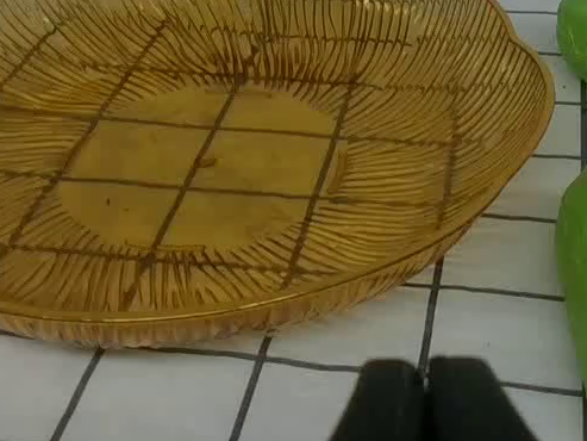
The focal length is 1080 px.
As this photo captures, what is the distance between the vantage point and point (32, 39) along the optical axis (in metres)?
0.46

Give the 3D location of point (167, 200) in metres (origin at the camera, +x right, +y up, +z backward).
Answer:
(-0.045, 0.007, -0.394)

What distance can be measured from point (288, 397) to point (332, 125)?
0.14m

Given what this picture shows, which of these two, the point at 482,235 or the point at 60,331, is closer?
the point at 60,331

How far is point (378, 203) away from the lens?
0.39 meters

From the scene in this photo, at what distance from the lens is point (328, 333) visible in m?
0.34

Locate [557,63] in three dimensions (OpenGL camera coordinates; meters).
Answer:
(0.115, 0.068, -0.461)

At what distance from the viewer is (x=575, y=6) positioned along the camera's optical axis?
429mm

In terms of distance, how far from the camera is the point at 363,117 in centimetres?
42.7

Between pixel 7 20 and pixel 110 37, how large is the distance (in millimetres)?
42

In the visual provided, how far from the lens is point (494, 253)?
36.3 centimetres

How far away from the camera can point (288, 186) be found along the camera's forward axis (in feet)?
1.30

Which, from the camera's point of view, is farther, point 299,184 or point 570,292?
point 299,184

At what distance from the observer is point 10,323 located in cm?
31.4

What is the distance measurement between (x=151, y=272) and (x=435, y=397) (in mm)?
265

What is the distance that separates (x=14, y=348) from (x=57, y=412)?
0.03m

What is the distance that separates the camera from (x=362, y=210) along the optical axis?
0.38m

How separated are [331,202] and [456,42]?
0.318ft

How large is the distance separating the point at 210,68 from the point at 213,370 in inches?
6.80

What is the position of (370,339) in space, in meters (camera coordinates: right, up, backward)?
(0.024, -0.036, -0.334)
